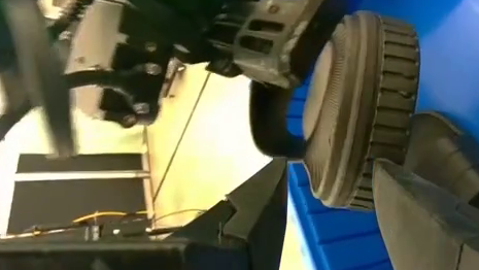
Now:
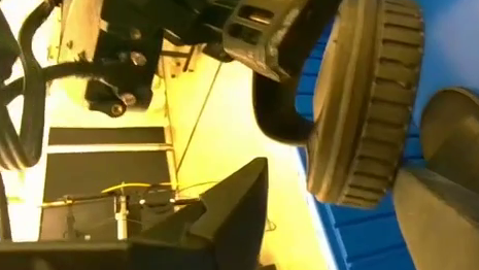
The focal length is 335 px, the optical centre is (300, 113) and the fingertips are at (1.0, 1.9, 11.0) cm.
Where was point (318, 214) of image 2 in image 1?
[302, 231]
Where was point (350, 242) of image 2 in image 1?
[334, 259]
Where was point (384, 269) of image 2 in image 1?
out of view
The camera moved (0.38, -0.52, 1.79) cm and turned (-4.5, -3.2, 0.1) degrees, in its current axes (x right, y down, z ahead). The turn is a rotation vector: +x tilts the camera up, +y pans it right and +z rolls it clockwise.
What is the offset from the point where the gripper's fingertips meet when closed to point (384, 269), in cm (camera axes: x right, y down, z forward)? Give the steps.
Same point in image 1: out of view, so can't triangulate
Estimated depth ≈ 29.7 cm
Right of the camera = (x − centre x) × depth ÷ focal length = (384 − 300) × 29.7 ÷ 335 = 7.4 cm
Down from the camera = (y − centre y) × depth ÷ focal length = (269 − 113) × 29.7 ÷ 335 = 13.8 cm
From the fingertips = (right, down, depth) − fingertips = (7.4, 13.8, 29.7) − (1.0, 1.9, 11.0) = (6.4, 11.9, 18.7) cm
Between the fingers? no
